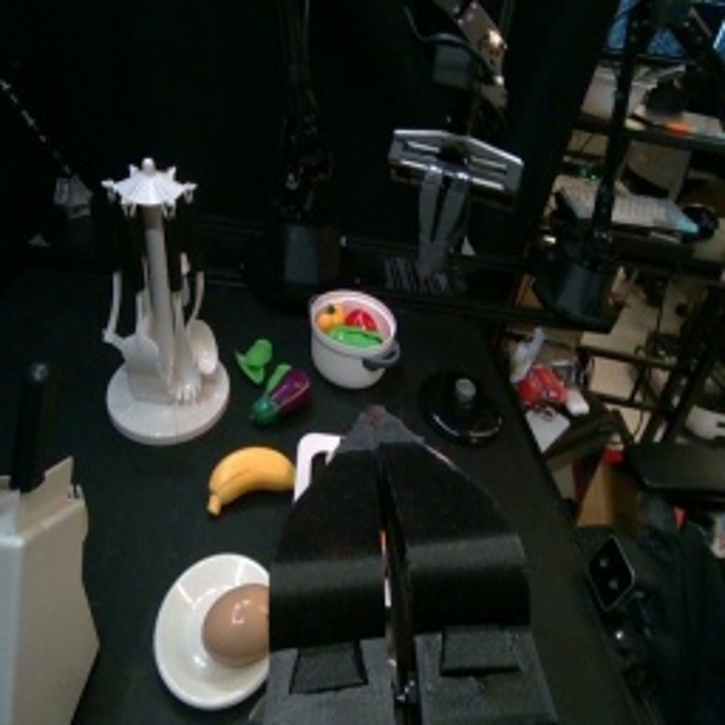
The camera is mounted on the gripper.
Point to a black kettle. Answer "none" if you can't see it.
none
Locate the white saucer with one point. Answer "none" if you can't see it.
182,632
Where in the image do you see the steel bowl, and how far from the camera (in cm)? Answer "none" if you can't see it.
none
